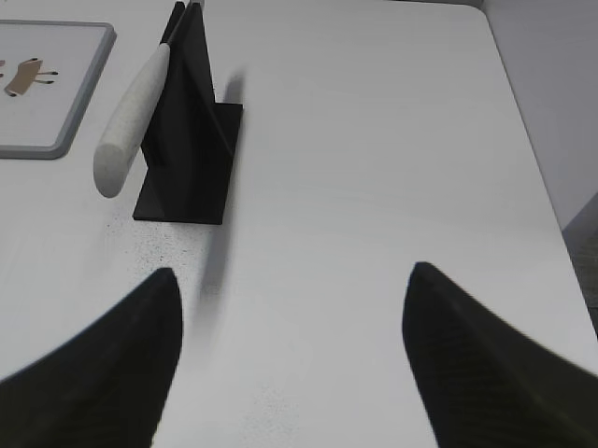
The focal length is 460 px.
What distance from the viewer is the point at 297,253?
391mm

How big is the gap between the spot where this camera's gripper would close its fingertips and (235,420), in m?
0.23

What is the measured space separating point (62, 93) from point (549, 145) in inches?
19.65

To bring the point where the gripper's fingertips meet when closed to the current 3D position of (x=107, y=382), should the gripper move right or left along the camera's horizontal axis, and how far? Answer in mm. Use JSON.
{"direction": "left", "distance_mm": 31}

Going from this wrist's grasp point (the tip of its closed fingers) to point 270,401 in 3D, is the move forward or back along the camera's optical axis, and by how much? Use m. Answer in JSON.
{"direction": "forward", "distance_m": 0.199}

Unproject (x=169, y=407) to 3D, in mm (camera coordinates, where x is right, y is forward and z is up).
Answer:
(-90, 316, -138)

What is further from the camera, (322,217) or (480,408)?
(322,217)

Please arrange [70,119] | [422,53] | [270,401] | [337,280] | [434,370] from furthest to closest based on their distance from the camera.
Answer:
[422,53] > [70,119] > [337,280] > [270,401] > [434,370]

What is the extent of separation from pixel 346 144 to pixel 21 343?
1.074 ft

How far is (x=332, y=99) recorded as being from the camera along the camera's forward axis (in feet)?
1.67

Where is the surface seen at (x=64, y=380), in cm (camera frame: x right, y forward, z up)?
(-3.7, 7.2, -2.7)

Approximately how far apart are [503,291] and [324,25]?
39.4 centimetres

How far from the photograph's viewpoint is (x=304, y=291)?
0.37 metres

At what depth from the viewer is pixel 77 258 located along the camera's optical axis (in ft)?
1.26

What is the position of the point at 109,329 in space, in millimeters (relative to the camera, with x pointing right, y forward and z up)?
(-36, 88, -23)

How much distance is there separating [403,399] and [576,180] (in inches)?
9.45

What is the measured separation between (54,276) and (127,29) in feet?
1.13

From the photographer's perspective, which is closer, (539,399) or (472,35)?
(539,399)

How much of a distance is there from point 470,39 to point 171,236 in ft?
1.45

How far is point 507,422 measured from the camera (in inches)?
2.77

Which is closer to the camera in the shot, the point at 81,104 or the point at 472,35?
the point at 81,104

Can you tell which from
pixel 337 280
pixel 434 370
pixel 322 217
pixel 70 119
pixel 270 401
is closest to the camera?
pixel 434 370

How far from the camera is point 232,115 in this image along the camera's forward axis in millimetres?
485

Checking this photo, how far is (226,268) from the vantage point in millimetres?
380

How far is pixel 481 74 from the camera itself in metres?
0.54

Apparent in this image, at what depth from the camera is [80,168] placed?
44.2 cm

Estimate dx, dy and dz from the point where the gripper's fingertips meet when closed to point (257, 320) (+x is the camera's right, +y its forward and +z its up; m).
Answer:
(-0.032, 0.233, -0.063)
